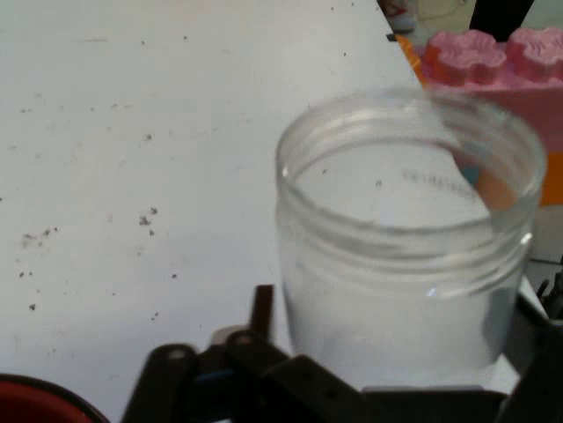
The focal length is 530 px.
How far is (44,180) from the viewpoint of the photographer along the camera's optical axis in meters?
0.40

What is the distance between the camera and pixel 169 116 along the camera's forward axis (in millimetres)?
451

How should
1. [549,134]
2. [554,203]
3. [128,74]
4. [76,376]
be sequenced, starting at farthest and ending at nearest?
[554,203] > [549,134] > [128,74] > [76,376]

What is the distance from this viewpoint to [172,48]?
0.53 metres

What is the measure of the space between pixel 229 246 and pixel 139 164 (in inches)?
4.36

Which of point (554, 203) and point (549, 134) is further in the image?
point (554, 203)

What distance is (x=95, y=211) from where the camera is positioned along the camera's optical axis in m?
0.38

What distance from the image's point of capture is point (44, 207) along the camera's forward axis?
0.38 metres

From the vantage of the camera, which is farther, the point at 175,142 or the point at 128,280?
the point at 175,142

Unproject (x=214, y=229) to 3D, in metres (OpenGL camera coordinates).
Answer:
(-0.046, -0.011, -0.362)

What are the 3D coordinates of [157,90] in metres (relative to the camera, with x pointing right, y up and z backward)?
(-0.110, 0.110, -0.478)

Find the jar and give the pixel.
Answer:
(405, 255)

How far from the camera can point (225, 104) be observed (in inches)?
18.26

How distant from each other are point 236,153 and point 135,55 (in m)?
0.18

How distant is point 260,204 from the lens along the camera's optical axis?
0.38m

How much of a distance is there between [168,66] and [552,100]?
29.02 inches

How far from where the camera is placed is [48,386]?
22.4cm

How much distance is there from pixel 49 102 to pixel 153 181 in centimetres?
14.6
